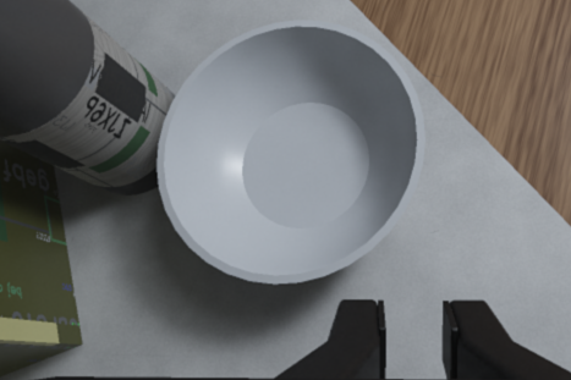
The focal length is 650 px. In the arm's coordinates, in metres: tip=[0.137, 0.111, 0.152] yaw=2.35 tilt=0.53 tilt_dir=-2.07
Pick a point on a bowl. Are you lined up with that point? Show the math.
Bowl: pixel (291, 152)
Spot straight below the gripper: (439, 344)
Gap right in the picture ≈ -0.059 m
Gap up in the picture ≈ 0.078 m
Picture right, in the arm's axes = (cos(yaw), sin(yaw)) = (cos(2.35), sin(2.35)) = (-0.703, 0.711)
Picture up, in the arm's axes = (-sin(yaw), cos(yaw)) = (-0.711, -0.703)
Move = gap right · picture right + gap up · picture up = -0.059 · (-0.703, 0.711) + 0.078 · (-0.711, -0.703) = (-0.014, -0.097) m
Goal = tip + move = (0.137, 0.111) + (-0.014, -0.097) = (0.123, 0.014) m
Distance to move = √((-0.014)² + (-0.097)²) = 0.098 m
Lined up (within 0.02 m)? 0.098 ≥ 0.02, so no
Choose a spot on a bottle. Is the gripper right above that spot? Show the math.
Bottle: pixel (53, 81)
Spot straight below the gripper: (439, 344)
Gap right in the picture ≈ -0.113 m
Gap up in the picture ≈ 0.075 m
Picture right, in the arm's axes = (cos(yaw), sin(yaw)) = (cos(2.35), sin(2.35)) = (-0.703, 0.711)
Picture up, in the arm's axes = (-sin(yaw), cos(yaw)) = (-0.711, -0.703)
Move = gap right · picture right + gap up · picture up = -0.113 · (-0.703, 0.711) + 0.075 · (-0.711, -0.703) = (0.026, -0.133) m
Goal = tip + move = (0.137, 0.111) + (0.026, -0.133) = (0.163, -0.022) m
Distance to move = √(0.026² + (-0.133)²) = 0.136 m
Lined up (within 0.02 m)? 0.136 ≥ 0.02, so no
